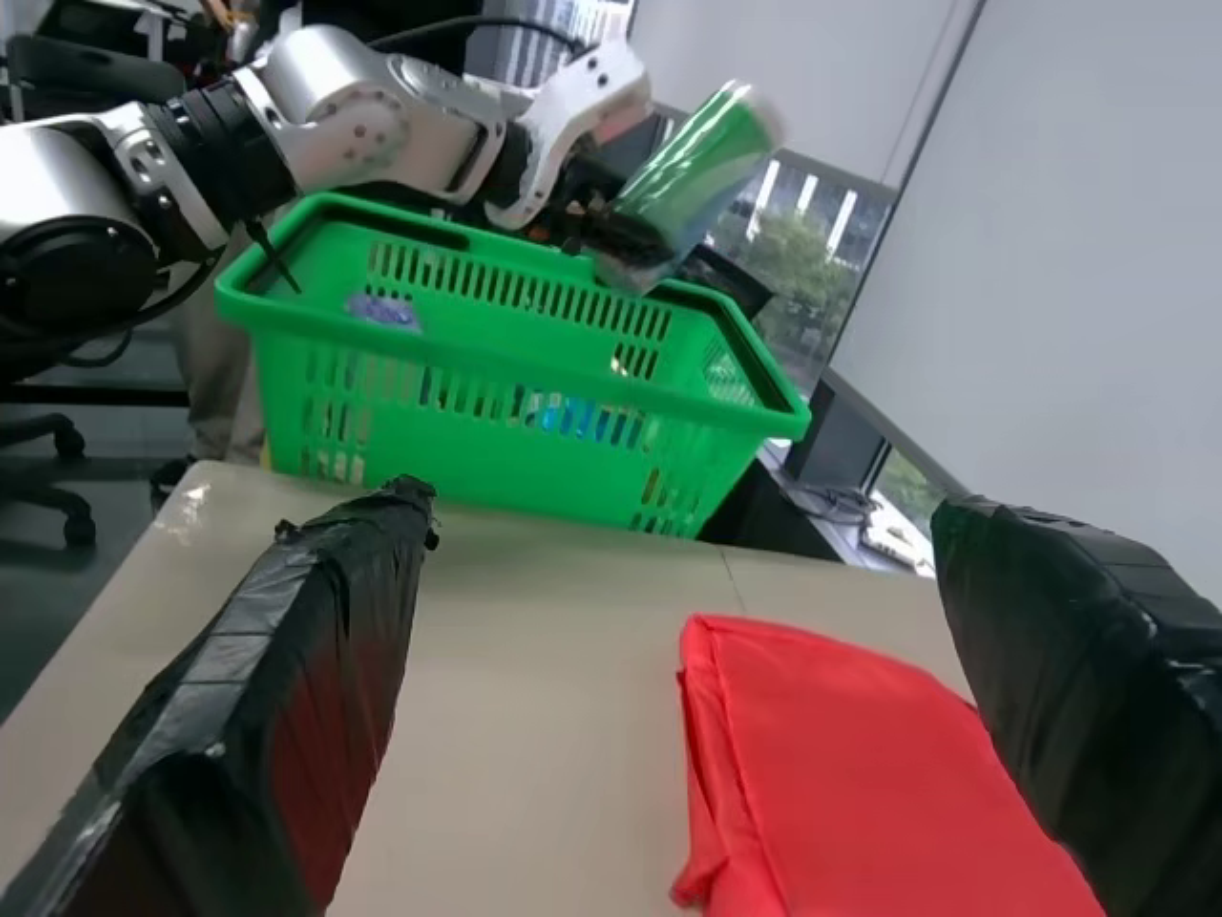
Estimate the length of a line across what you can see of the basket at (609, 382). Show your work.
Actual size ≈ 37.0 cm
Opposite edges: (246, 325), (810, 415)
Size in the image = √((810 - 246)² + (415 - 325)²) = 571 px
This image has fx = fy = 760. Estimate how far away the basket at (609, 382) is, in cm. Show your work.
Depth = focal length × actual size / size in the image = 760 × 37.0 / 571 = 49.2 cm
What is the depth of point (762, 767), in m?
0.36
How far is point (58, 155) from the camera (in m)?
0.29
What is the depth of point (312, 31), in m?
0.33
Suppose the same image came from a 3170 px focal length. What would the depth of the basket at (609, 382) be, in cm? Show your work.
Depth = focal length × actual size / size in the image = 3170 × 37.0 / 571 = 205.4 cm
